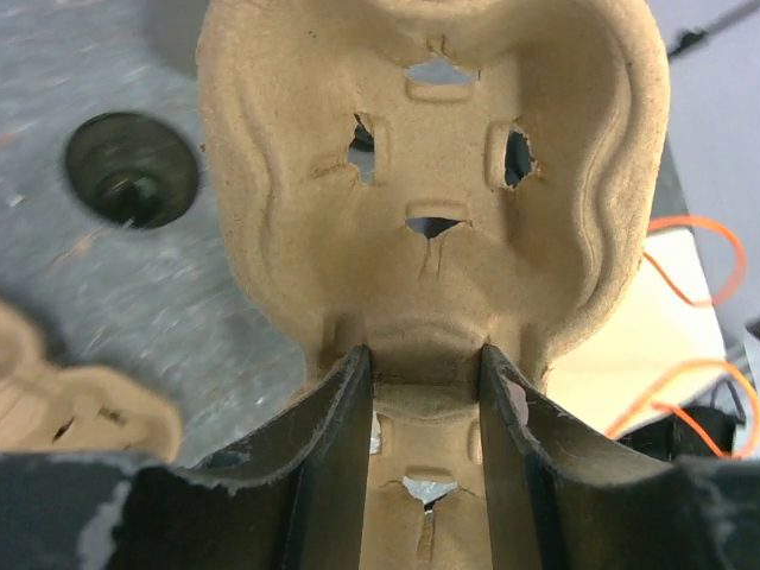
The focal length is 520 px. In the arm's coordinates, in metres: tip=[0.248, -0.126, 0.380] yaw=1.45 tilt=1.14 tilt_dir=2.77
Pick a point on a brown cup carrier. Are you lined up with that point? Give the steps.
Brown cup carrier: pixel (2, 403)
Going straight down, the gripper lands at: (425, 350)
Error right in the picture ~ -0.155 m
Error up in the picture ~ -0.019 m
Picture right, in the arm's axes = (cos(yaw), sin(yaw)) = (cos(1.45), sin(1.45)) = (0.121, 0.993)
Picture up, in the arm's axes = (-sin(yaw), cos(yaw)) = (-0.993, 0.121)
Move = error right * picture right + error up * picture up = -0.155 * (0.121, 0.993) + (-0.019) * (-0.993, 0.121) = (0.000, -0.156) m
New position = tip + move = (0.248, -0.126) + (0.000, -0.156) = (0.248, -0.282) m
Length of the move = sqrt(0.000**2 + (-0.156)**2) = 0.156 m
Lined up (within 0.02 m)? 0.156 >= 0.02, so no
